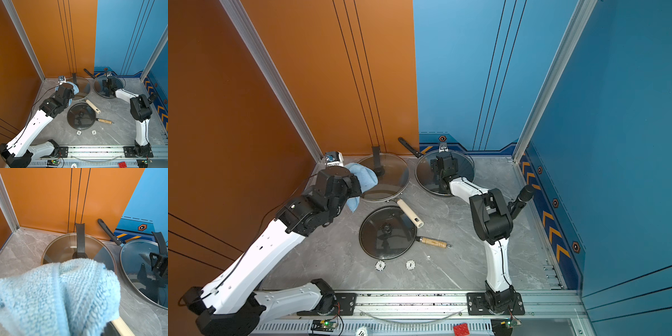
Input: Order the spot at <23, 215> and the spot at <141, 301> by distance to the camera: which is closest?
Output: spot at <141, 301>
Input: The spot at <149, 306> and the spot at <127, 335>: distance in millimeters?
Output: 231
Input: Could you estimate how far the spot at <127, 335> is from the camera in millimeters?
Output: 298
